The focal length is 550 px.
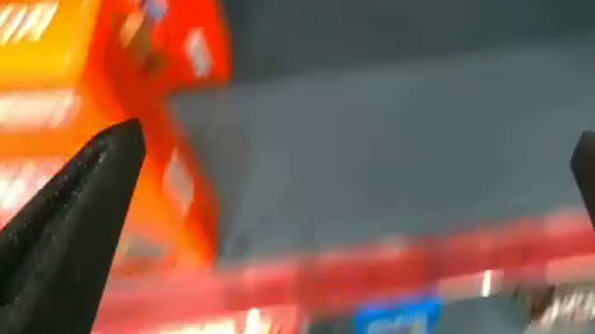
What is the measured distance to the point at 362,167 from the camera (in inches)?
13.51

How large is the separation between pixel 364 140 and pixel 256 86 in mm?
88

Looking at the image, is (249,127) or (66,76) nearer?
(66,76)

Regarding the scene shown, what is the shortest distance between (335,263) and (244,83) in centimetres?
15.0

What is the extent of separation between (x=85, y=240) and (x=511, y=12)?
38.5 cm

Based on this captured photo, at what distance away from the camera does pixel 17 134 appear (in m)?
0.19

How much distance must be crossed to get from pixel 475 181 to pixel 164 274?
0.19 m

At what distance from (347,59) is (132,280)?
0.21 m

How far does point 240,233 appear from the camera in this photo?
0.33 metres

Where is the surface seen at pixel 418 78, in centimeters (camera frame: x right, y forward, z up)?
(8.3, 37.8, 6.0)

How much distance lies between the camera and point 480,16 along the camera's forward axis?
0.41 metres

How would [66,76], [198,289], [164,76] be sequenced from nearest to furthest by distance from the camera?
1. [66,76]
2. [198,289]
3. [164,76]

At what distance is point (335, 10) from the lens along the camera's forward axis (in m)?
0.42

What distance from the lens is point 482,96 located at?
1.200 feet

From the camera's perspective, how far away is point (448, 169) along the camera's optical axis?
0.34 meters

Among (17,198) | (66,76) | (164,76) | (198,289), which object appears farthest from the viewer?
(164,76)

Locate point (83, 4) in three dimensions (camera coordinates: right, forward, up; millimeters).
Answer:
(-63, 166, 48)

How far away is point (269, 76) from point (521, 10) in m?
0.19

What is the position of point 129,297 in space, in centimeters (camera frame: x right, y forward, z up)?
(-9.4, 31.1, -7.4)

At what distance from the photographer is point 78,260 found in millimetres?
95

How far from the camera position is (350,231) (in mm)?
319

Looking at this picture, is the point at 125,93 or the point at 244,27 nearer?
the point at 125,93

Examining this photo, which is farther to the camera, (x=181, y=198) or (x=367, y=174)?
(x=367, y=174)
